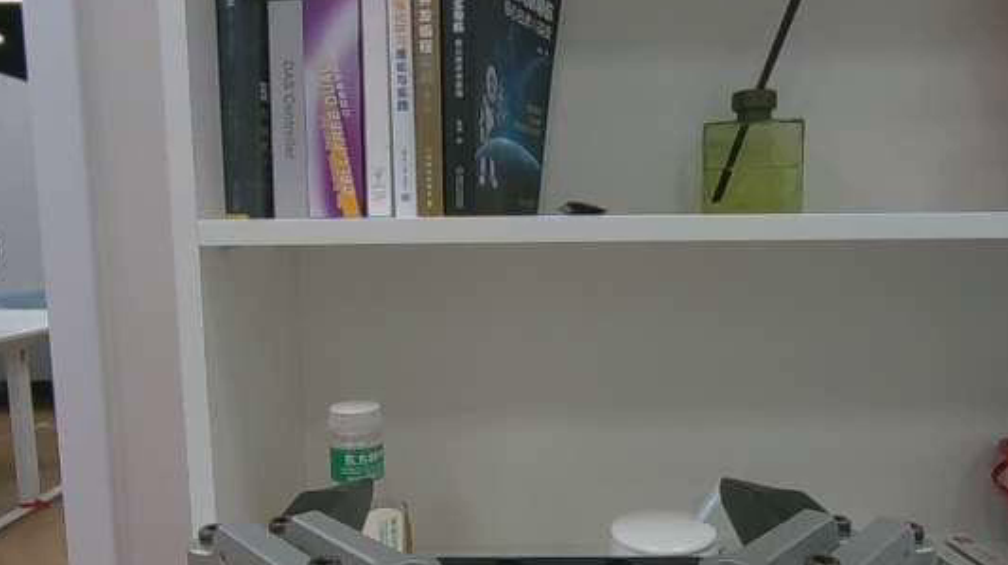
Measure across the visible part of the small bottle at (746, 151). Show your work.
Actual size ≈ 8.6 cm
Edge pixels: (704, 151), (802, 151)
Apparent size = 802 - 704 = 98 px
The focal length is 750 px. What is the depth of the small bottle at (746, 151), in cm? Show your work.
Depth = focal length * actual size / apparent size = 750 * 8.6 / 98 = 65.8 cm
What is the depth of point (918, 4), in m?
0.731
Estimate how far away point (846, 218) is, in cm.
51.5
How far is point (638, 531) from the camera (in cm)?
58.6
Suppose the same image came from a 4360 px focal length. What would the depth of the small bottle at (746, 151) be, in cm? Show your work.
Depth = focal length * actual size / apparent size = 4360 * 8.6 / 98 = 382.6 cm
